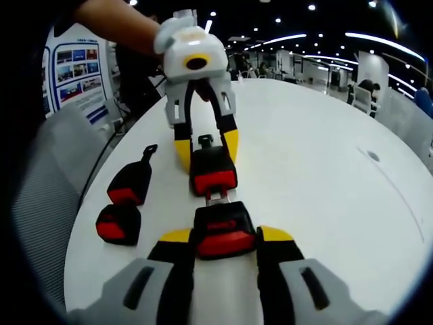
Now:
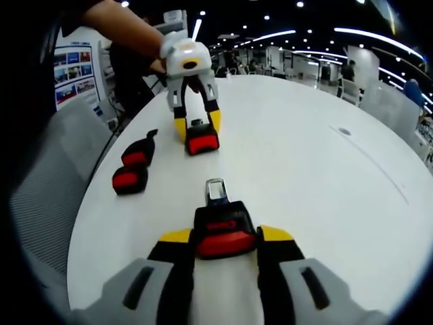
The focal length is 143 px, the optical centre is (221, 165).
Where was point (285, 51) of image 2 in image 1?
[296, 55]
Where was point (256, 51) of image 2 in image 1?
[267, 55]
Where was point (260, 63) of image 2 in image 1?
[270, 66]
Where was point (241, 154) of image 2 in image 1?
[265, 195]
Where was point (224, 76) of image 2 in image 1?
[236, 79]
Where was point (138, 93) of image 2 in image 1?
[143, 94]
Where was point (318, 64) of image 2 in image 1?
[328, 69]
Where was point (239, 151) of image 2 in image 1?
[262, 190]
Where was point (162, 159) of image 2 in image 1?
[159, 193]
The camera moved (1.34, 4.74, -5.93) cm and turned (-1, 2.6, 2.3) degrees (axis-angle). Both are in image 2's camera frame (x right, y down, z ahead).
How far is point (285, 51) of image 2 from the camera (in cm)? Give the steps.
Match in image 1: (296, 55)
Lens distortion: too large to triangulate
Estimated depth ≈ 394.6 cm
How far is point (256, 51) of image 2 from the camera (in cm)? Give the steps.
Match in image 1: (267, 55)
Lens distortion: too large to triangulate
Estimated depth ≈ 428.9 cm
